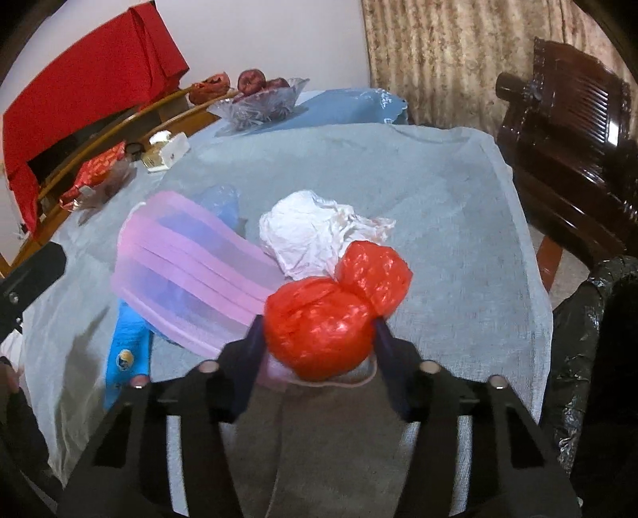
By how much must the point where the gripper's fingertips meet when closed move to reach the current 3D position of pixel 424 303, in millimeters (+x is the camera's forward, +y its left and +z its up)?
(7, -62, 11)

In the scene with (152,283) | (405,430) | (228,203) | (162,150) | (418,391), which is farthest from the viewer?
(162,150)

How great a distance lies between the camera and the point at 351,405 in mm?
106

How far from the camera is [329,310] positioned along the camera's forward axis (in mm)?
108

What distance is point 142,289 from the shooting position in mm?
133

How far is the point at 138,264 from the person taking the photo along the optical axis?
14.0 cm

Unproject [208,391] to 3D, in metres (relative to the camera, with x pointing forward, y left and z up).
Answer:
(0.063, 0.035, -0.041)

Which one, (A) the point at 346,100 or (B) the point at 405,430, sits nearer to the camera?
(B) the point at 405,430

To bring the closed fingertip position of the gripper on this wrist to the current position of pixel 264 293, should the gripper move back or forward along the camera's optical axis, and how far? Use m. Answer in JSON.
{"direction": "forward", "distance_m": 0.024}

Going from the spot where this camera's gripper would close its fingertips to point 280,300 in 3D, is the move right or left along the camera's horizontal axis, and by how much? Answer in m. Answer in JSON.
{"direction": "left", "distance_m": 0.020}

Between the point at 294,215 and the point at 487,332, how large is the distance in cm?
14.3

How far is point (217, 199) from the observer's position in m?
0.18

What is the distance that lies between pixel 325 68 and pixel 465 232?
2119mm

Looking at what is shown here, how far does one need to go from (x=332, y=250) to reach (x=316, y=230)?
0.74 inches

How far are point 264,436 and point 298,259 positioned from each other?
0.361ft

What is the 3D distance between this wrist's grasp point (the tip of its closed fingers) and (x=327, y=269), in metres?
0.04

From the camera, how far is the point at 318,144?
0.995ft

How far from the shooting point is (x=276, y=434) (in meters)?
0.10

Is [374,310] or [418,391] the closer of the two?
[418,391]

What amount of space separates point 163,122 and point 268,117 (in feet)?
2.92

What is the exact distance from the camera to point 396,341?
0.305 feet

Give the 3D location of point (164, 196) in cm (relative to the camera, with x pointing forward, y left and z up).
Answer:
(16.5, 12.6, 5.2)

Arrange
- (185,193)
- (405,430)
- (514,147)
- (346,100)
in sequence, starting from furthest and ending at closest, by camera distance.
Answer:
(514,147) > (346,100) > (185,193) > (405,430)

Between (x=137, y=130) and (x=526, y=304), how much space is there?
1508 mm

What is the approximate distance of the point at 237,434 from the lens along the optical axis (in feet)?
0.33

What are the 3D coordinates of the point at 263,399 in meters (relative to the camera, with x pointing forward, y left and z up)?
(0.114, 0.030, -0.074)

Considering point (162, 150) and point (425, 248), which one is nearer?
point (425, 248)
